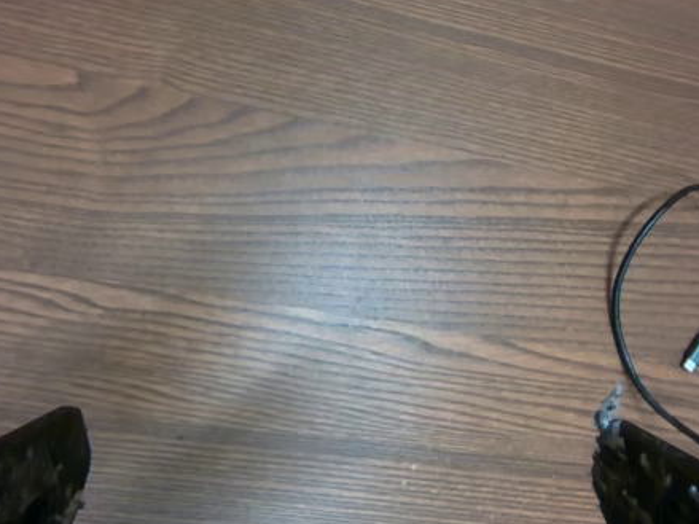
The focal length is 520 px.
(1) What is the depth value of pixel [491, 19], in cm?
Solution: 37.0 centimeters
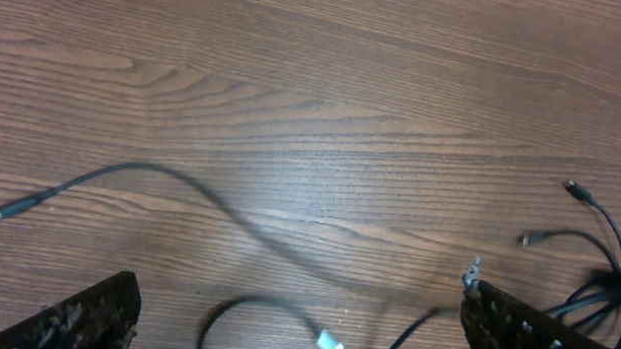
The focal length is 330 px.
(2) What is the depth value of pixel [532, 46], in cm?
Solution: 41.6 centimeters
